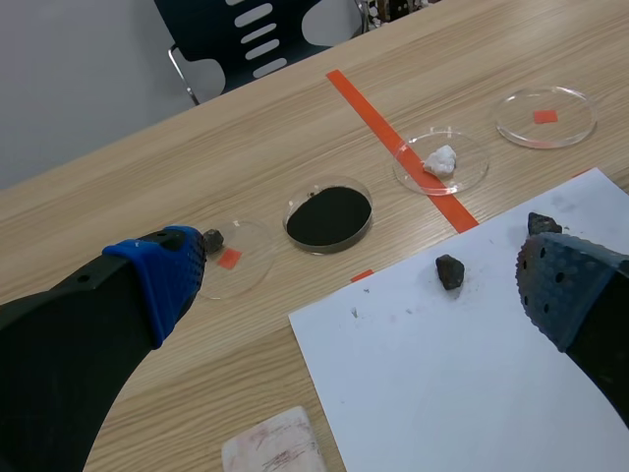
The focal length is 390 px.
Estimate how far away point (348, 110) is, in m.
0.472
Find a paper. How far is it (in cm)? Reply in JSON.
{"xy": [435, 381], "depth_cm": 26.7}
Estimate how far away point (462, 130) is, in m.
0.406
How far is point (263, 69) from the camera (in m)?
1.126
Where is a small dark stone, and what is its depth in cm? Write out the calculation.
Position in the image: (450, 269)
Endpoints: (445, 255), (456, 287)
Size in pixels = √((456 − 445)² + (287 − 255)²) = 34 px
True size ≈ 2.6 cm
Distance = focal length × true size ÷ size in pixels = 390 × 2.6 ÷ 34 = 29.8 cm
